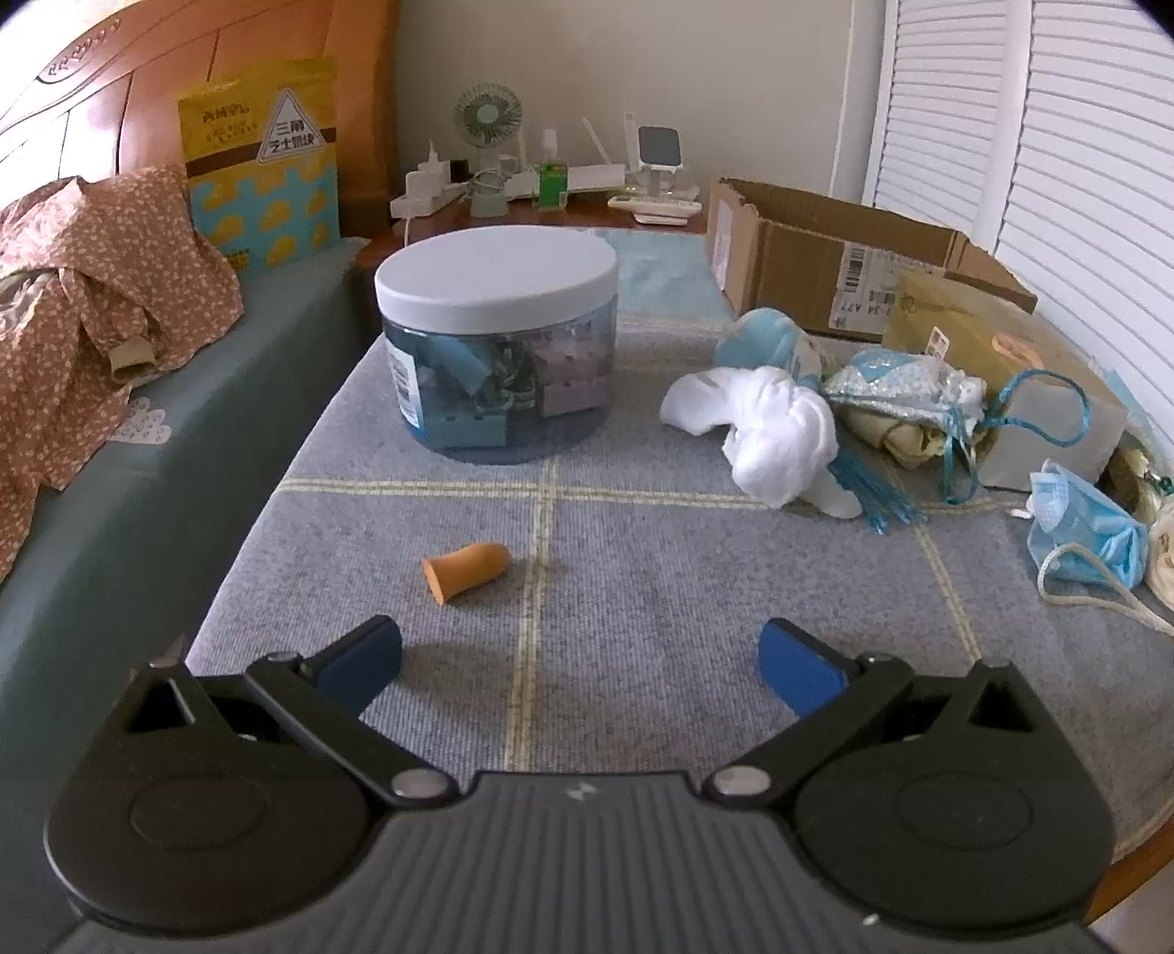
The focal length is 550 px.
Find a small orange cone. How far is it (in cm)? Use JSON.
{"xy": [475, 564], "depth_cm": 16.3}
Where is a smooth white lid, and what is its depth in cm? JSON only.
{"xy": [491, 279], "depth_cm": 18.3}
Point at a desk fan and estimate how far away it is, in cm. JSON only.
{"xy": [486, 114], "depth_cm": 65.2}
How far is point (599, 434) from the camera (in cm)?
23.2
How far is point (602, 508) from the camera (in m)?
0.197
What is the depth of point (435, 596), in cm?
16.2
